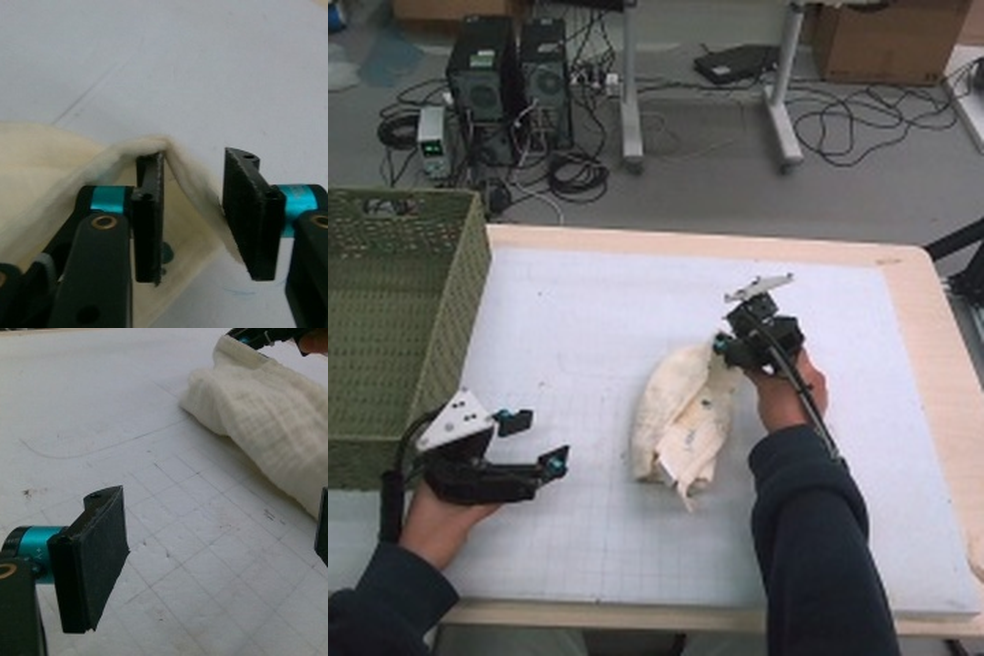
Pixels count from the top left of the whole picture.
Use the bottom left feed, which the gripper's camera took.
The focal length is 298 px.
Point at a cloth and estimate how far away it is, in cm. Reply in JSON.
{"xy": [299, 431], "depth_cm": 20.3}
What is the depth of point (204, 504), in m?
0.19
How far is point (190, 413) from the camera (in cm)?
27.0
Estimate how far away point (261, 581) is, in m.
0.15
